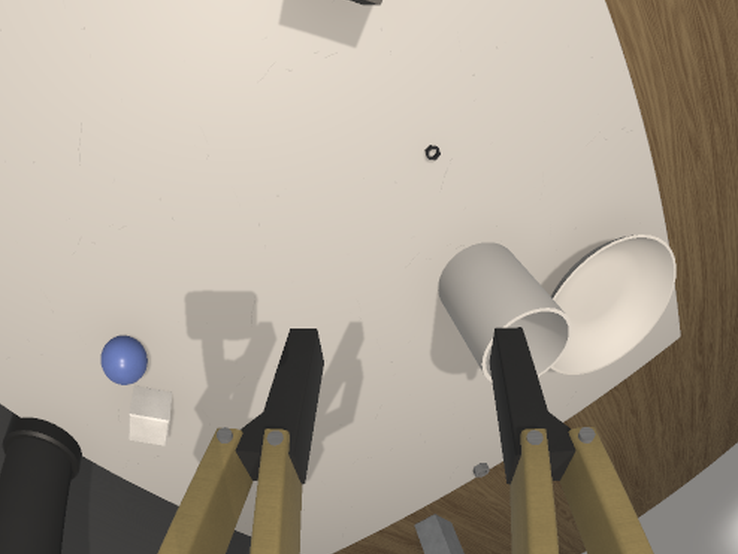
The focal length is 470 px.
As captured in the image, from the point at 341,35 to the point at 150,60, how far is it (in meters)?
0.121

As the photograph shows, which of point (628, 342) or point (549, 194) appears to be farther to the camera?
point (628, 342)

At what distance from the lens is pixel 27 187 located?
26.9 cm

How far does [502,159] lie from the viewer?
0.344 m

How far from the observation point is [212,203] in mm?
314

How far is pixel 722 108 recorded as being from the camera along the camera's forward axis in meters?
1.272

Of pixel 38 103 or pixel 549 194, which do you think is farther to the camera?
pixel 549 194

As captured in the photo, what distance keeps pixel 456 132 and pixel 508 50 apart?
72 millimetres

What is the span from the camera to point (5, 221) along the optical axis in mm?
276

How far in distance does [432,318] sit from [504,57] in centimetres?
23.0

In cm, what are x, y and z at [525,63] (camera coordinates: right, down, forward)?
(11.0, -15.6, 30.4)

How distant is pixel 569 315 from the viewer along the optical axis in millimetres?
453

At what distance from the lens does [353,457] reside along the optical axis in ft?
1.656

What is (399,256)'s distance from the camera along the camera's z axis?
0.372 m

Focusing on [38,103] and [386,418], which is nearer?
[38,103]

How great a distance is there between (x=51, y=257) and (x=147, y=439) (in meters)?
0.178

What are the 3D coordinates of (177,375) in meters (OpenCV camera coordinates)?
(-0.171, 0.085, 0.386)
